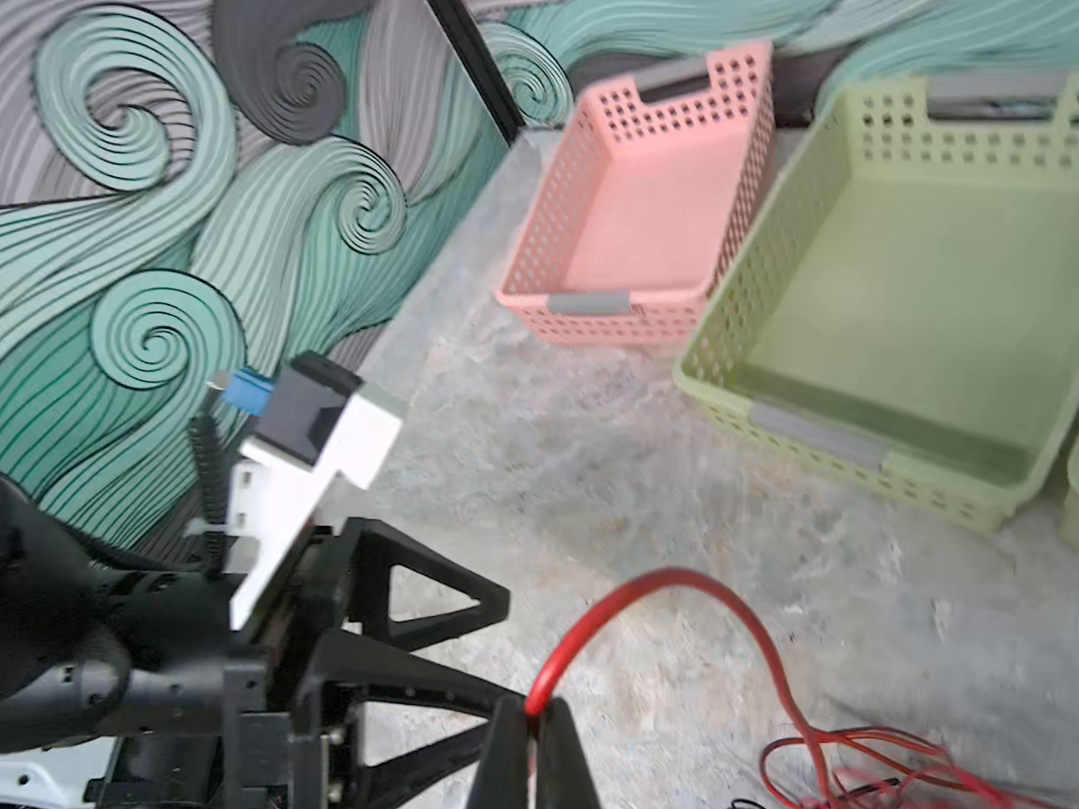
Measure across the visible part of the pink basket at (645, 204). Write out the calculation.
Actual span: about 30.6 cm
Edges: (589, 343), (705, 57)
Span in pixels = sqrt((705 - 589)^2 + (343 - 57)^2) = 309 px
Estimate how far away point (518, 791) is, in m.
0.072
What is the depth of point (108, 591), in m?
0.206
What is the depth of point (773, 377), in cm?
45.5
